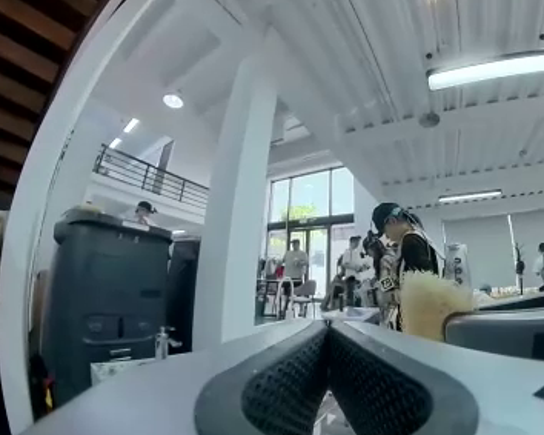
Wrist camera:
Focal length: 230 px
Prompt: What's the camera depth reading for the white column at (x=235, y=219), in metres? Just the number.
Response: 1.27

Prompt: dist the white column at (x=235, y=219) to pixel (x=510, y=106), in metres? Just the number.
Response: 3.25

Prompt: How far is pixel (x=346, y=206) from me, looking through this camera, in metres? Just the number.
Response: 4.28

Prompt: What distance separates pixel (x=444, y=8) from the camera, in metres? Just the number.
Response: 1.11

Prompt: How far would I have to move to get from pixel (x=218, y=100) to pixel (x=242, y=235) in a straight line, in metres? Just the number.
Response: 2.43

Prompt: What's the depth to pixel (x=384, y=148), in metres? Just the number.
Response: 3.23

